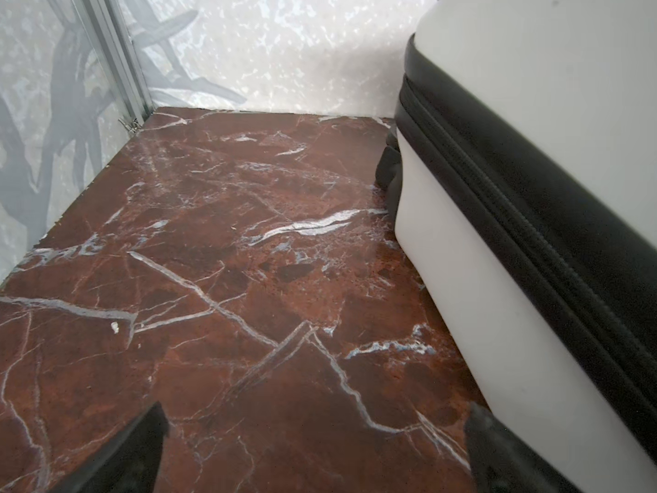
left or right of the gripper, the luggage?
Right
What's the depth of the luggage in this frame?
3.6 inches
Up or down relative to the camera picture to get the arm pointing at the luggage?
Up
